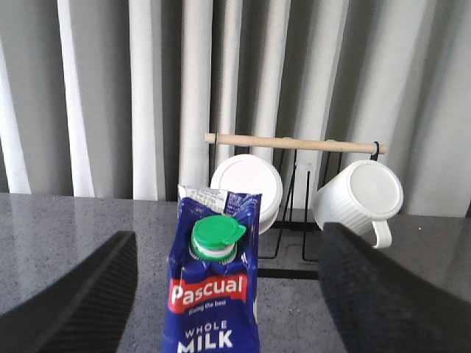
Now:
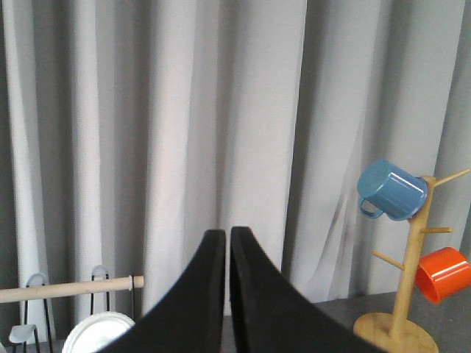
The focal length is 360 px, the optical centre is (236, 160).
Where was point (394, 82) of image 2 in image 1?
out of view
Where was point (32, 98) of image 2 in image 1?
out of view
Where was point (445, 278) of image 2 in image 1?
out of view
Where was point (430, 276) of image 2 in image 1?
out of view
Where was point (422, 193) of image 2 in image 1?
out of view
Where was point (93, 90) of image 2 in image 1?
out of view
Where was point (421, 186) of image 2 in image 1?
out of view
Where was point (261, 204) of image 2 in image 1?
[460, 107]
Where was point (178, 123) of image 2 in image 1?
[400, 18]
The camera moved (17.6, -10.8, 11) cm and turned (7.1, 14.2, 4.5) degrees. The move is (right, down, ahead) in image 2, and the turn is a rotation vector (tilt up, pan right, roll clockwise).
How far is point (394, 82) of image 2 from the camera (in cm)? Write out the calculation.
Same point in image 1: out of view, so can't triangulate
Depth ~ 65.4 cm
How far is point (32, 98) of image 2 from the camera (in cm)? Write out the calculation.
Same point in image 1: out of view, so can't triangulate
Depth ~ 45.7 cm
